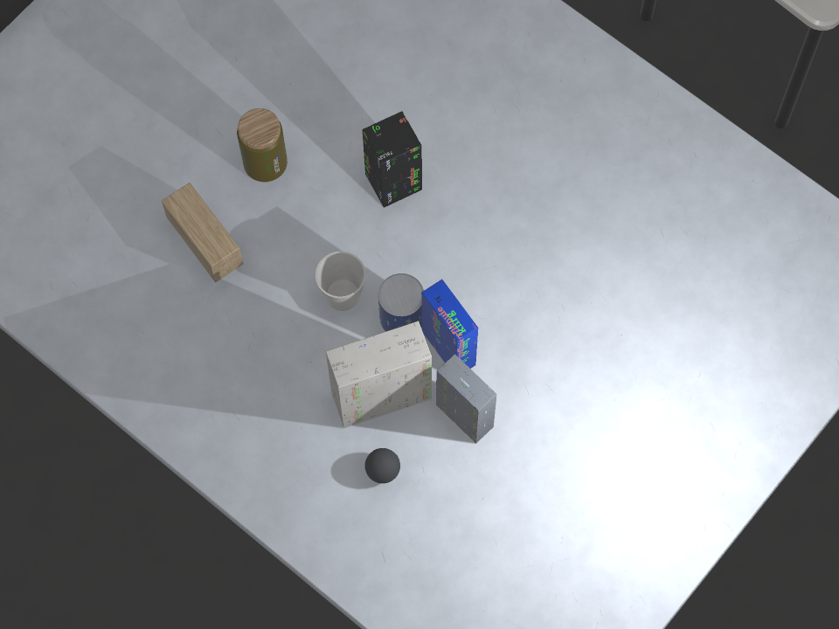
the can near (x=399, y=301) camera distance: 10 feet
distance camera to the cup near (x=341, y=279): 11 feet
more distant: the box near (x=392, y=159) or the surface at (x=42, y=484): The surface at (x=42, y=484)
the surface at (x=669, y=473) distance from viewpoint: 10 feet
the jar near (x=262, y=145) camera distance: 11 feet
